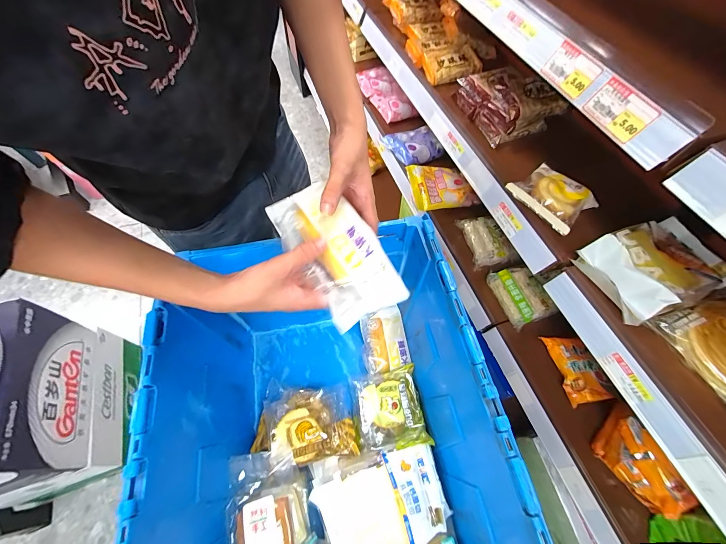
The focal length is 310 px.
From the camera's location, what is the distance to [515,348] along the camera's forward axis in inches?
27.34

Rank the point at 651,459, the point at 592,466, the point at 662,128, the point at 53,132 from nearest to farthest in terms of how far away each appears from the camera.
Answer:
the point at 53,132
the point at 662,128
the point at 651,459
the point at 592,466

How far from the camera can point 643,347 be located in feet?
1.42

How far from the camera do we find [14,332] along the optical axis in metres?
0.70

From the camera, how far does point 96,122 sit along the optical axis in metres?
0.20

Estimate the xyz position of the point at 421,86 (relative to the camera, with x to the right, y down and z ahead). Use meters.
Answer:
(0.136, -0.434, 0.721)

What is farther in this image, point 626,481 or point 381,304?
point 626,481

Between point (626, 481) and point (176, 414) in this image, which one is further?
point (626, 481)

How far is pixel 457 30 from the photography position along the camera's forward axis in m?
0.74

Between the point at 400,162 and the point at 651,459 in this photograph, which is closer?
the point at 651,459

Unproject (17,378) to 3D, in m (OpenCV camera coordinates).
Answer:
(-0.747, 0.230, 0.669)

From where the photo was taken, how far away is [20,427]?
2.115 feet

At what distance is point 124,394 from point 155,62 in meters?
1.13

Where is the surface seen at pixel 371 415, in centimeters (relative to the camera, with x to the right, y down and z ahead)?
(1.5, 25.8, 55.5)

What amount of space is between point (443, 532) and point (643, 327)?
16.37 inches

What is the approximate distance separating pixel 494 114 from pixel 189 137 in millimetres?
554

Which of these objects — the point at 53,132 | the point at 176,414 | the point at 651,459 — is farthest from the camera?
the point at 651,459

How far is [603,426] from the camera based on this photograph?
0.59 m

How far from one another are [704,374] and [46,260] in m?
0.74

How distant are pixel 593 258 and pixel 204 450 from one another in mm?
620

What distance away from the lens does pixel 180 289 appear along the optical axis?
308 millimetres

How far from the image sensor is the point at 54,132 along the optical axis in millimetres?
187

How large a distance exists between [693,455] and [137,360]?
139.6 cm
